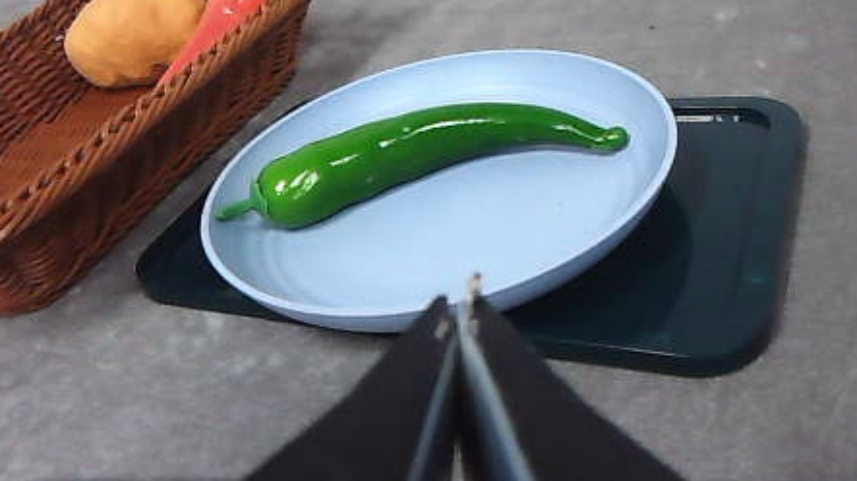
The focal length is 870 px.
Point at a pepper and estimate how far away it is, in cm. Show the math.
Position in the image: (351, 167)
Endpoints: (250, 194), (575, 116)
Size in the image = √((575 - 250)² + (194 - 116)²) = 334 px
Actual size ≈ 14.6 cm
Depth = focal length × actual size / size in the image = 870 × 14.6 / 334 = 38.0 cm
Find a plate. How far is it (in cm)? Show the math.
Position in the image: (527, 219)
Endpoints: (201, 236), (675, 143)
Size in the image = √((675 - 201)² + (236 - 143)²) = 483 px
Actual size ≈ 19.1 cm
Depth = focal length × actual size / size in the image = 870 × 19.1 / 483 = 34.4 cm
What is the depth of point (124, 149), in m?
0.379
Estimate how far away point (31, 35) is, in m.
0.536
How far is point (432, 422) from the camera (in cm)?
9.5
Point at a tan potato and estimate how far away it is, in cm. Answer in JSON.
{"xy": [130, 28], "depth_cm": 50.9}
